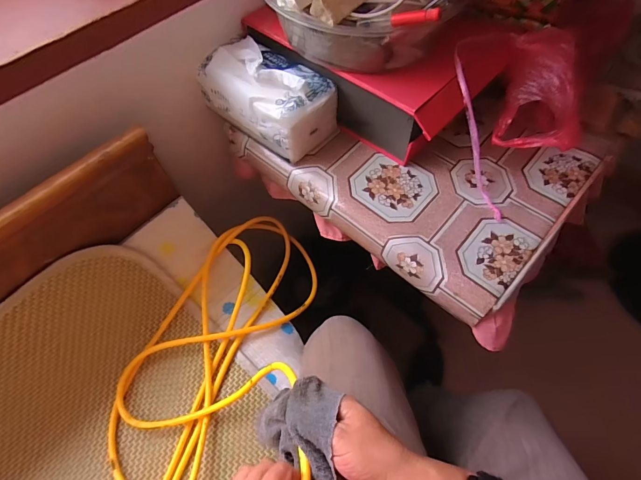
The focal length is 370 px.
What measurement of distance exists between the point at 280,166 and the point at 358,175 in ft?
0.337

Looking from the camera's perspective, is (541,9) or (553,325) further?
(553,325)

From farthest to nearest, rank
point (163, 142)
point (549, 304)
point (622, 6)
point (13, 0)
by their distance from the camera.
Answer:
point (549, 304) → point (163, 142) → point (622, 6) → point (13, 0)

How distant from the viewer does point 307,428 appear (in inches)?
12.50

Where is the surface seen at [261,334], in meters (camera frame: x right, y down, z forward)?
(-0.085, 0.136, 0.527)

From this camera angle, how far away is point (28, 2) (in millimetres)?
391

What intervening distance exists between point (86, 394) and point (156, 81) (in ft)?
1.424

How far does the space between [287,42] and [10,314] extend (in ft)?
1.473

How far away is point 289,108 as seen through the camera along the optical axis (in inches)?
16.31

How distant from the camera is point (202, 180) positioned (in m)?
0.663

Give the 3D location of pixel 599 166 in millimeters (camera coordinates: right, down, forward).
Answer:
(333, -88, 437)

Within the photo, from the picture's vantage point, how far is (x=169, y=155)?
597mm

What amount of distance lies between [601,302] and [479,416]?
2.380 ft

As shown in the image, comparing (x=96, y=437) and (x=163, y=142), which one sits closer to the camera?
(x=96, y=437)

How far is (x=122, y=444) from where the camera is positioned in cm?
46.0

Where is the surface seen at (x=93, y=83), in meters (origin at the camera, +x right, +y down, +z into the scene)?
(-0.277, -0.192, 0.448)

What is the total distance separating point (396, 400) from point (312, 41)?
426 millimetres

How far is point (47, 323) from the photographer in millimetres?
442

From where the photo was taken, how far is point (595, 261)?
3.334ft

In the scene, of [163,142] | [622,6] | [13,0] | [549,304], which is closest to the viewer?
[13,0]

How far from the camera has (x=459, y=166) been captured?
455 millimetres

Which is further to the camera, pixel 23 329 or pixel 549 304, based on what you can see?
pixel 549 304

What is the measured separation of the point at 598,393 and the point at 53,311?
4.740 feet
